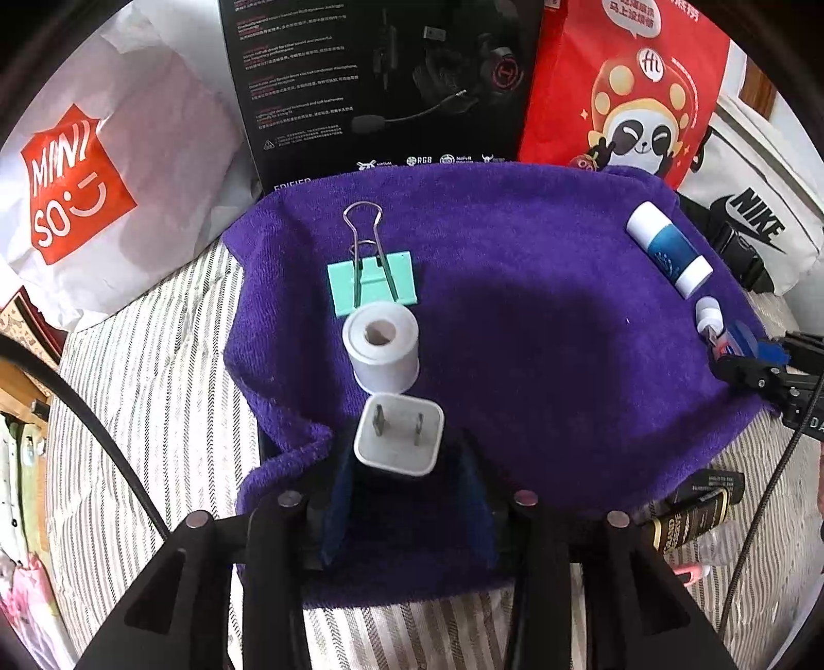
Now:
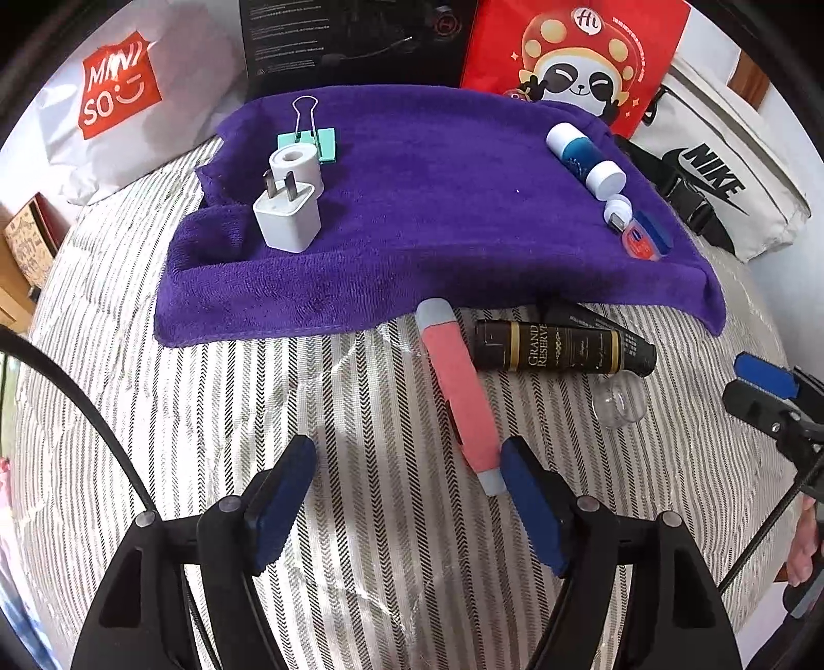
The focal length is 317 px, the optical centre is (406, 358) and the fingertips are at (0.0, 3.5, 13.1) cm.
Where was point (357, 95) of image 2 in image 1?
[417, 182]
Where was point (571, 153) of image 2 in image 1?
[660, 246]
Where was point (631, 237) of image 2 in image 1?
[723, 351]
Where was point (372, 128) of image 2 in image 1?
[443, 229]
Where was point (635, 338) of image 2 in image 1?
[734, 478]
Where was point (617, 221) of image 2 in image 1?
[712, 335]
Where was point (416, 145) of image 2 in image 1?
[506, 259]
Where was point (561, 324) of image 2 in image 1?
[686, 500]
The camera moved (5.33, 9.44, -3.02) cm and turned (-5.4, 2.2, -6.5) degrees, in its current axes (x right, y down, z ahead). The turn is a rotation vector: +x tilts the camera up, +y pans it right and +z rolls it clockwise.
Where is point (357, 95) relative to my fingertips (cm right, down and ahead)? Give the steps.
Match in image 1: (417, 182)
Lens distortion: too large to triangulate
Depth by eye ≈ 19.3 cm
Right of the camera ≈ -4.1 cm
Down from the camera ≈ -21.9 cm
Offset = (right, down, depth) - fingertips = (-4.1, -21.9, 19.3) - (0.0, 3.5, 13.1) = (-4.1, -25.4, 6.2) cm
If I closed now, would that point be between the fingertips? no
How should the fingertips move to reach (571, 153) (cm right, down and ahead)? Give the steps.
Match in image 1: (660, 246)
Lens distortion: too large to triangulate
Depth by eye ≈ 19.6 cm
Right of the camera ≈ 13.8 cm
Down from the camera ≈ -17.1 cm
Offset = (right, down, depth) - fingertips = (13.8, -17.1, 19.6) - (0.0, 3.5, 13.1) = (13.8, -20.6, 6.5) cm
If I closed now, would that point be between the fingertips? no
